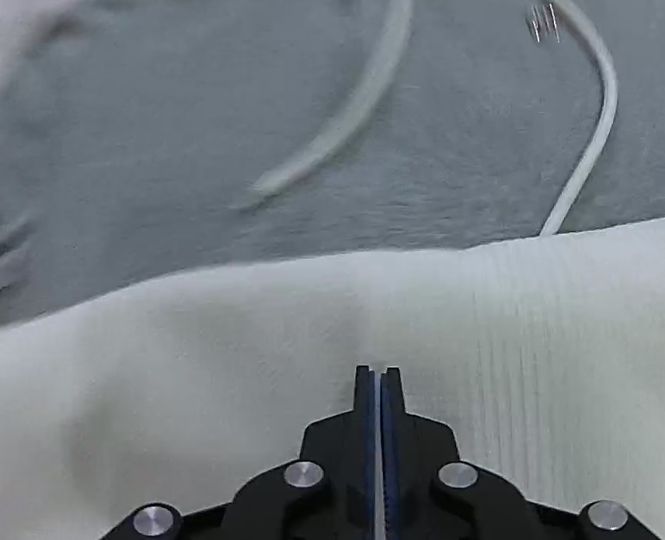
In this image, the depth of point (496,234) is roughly 16.2 cm.
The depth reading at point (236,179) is 19.4 cm.
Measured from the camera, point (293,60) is 19.4 cm away.
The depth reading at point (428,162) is 17.2 cm.
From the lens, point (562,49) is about 16.1 cm away.
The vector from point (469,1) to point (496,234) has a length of 10.3 cm.
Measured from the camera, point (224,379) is 14.4 cm away.
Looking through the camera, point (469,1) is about 17.4 cm away.
